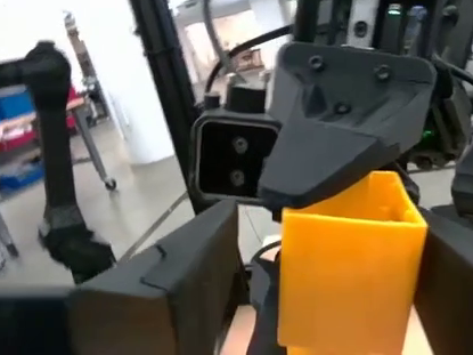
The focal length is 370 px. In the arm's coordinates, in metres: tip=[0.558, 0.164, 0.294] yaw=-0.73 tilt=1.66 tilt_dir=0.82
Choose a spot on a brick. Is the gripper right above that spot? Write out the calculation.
Brick: at (352, 259)
Going straight down, the gripper lands at: (317, 213)
Gap right in the picture ≈ 0.006 m
Gap up in the picture ≈ -0.025 m
Picture right, in the arm's axes = (cos(yaw), sin(yaw)) = (cos(-0.73), sin(-0.73)) = (0.745, -0.667)
Picture up, in the arm's axes = (-sin(yaw), cos(yaw)) = (0.667, 0.745)
Move = gap right × picture right + gap up × picture up = 0.006 × (0.745, -0.667) + (-0.025) × (0.667, 0.745) = (-0.012, -0.023) m
Target = tip + move = (0.558, 0.164) + (-0.012, -0.023) = (0.546, 0.141) m
Length of the move = √((-0.012)² + (-0.023)²) = 0.026 m
Lined up (within 0.02 m)? 0.026 ≥ 0.02, so no
